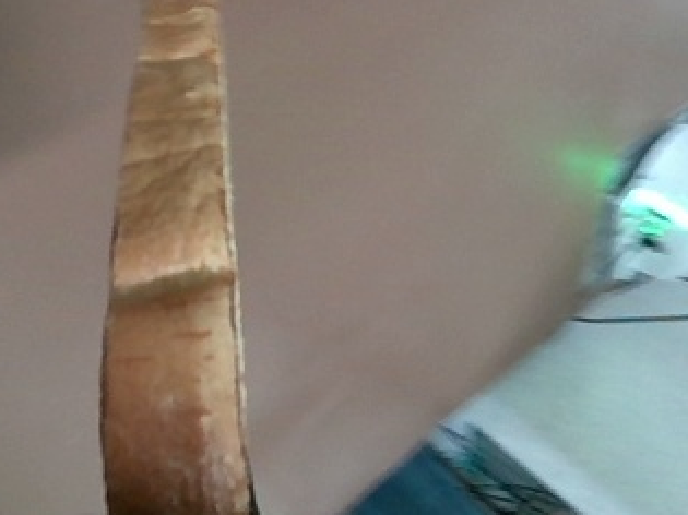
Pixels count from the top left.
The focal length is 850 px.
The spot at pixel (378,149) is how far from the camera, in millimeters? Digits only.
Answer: 698
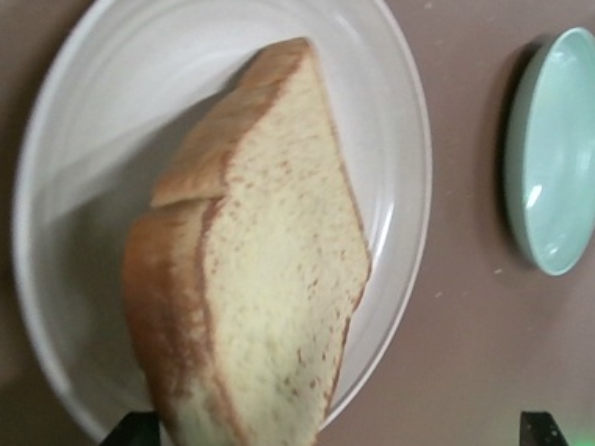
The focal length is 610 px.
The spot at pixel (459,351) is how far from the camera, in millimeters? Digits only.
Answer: 422
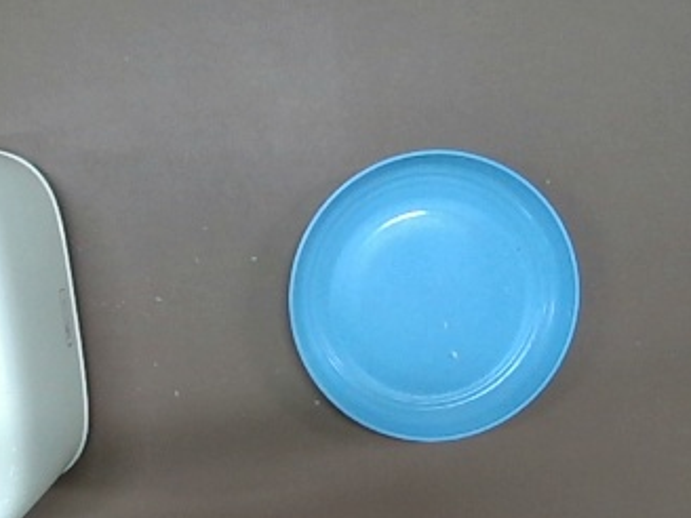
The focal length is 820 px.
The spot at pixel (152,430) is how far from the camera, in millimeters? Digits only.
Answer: 566
